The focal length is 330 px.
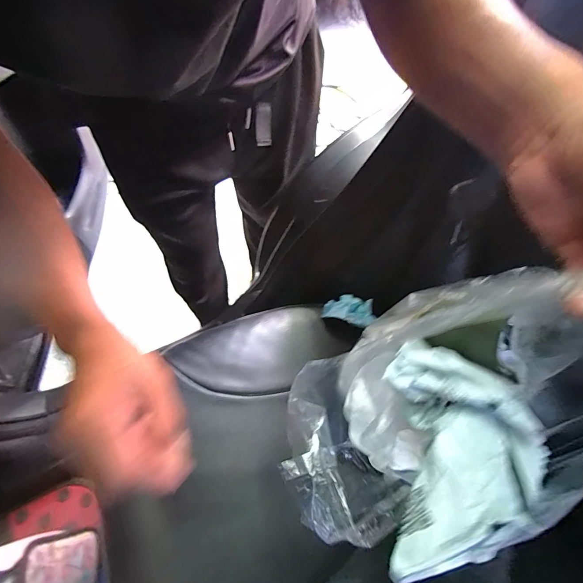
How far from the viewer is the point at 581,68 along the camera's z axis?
0.17 metres

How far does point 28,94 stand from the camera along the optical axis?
61.9 cm

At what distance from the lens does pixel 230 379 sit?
400 mm

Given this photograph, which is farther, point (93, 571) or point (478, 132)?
point (93, 571)

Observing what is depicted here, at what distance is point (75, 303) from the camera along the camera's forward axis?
307mm

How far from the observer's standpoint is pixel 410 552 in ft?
0.59

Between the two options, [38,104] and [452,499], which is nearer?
[452,499]

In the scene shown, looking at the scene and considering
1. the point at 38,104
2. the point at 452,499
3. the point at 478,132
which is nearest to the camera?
the point at 452,499

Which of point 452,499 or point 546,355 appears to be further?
point 546,355

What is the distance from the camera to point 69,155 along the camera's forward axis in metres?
0.68

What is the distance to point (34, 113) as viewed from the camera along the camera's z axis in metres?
0.63

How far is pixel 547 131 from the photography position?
0.573ft

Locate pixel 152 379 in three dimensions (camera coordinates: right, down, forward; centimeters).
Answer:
(-11.9, 7.5, 28.5)

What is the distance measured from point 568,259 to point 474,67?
14.0cm

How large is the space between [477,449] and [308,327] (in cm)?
28.4

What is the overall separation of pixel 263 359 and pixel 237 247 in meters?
0.64

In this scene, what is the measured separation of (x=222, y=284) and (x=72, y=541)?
607mm

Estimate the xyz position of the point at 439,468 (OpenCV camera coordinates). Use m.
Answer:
(0.093, 0.111, 0.205)

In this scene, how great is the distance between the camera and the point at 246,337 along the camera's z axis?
0.44 meters

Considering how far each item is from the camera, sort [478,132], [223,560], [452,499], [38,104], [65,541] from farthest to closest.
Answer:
[38,104]
[65,541]
[223,560]
[478,132]
[452,499]

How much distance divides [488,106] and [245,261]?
0.93 m

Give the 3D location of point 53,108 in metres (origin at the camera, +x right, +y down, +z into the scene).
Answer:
(-0.469, -0.361, 0.654)

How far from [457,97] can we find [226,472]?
40.3 cm
